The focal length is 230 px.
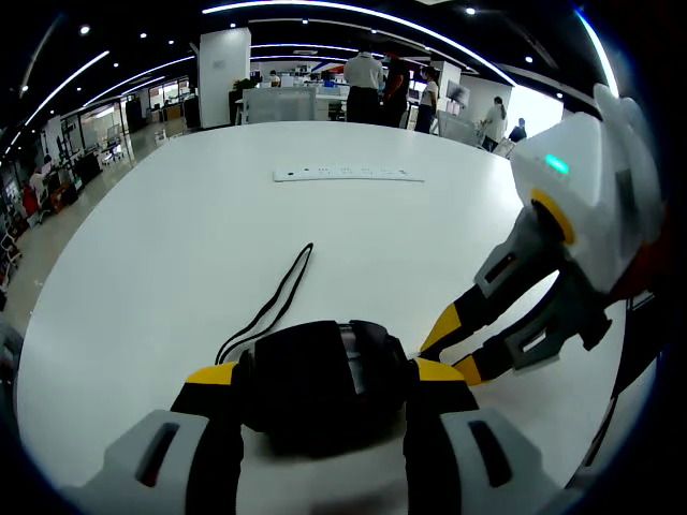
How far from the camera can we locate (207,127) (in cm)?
363.2

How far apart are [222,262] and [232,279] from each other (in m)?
0.03

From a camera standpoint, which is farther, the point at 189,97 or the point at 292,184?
the point at 189,97

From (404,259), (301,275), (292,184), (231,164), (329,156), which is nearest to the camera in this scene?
(301,275)

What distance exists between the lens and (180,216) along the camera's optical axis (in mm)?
263

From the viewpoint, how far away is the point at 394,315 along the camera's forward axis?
0.623ft

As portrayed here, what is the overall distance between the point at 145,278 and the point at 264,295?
0.15 metres

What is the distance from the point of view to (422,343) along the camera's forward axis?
0.17m

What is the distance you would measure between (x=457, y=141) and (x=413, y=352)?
217.3cm

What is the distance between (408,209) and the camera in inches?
12.79

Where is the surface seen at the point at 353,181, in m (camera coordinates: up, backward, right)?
(0.134, -0.374, 0.029)

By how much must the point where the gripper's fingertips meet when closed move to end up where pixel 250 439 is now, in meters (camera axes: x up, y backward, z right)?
(-0.059, 0.010, -0.060)

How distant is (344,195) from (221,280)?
0.22 m

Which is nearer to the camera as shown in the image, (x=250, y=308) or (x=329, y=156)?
(x=250, y=308)

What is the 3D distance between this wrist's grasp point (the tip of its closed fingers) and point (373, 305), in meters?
0.09

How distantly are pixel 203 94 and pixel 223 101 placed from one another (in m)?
0.51

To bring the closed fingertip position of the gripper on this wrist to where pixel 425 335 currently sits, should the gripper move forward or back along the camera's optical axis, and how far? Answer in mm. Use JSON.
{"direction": "forward", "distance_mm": 62}

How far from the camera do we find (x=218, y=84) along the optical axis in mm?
3117

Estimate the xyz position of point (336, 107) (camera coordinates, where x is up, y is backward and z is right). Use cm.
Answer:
(220.7, -275.9, -0.5)

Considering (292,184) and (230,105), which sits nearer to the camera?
(292,184)

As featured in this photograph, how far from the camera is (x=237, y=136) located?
1.862 feet

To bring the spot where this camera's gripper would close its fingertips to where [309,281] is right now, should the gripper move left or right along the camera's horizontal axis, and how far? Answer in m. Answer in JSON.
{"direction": "left", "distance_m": 0.029}

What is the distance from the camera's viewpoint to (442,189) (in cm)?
41.1

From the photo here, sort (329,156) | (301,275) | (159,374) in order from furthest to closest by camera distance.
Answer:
(329,156), (301,275), (159,374)

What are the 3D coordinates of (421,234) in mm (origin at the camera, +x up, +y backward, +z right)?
(33, -282, 111)

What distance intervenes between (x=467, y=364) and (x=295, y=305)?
0.14 metres

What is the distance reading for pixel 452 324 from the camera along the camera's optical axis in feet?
0.48
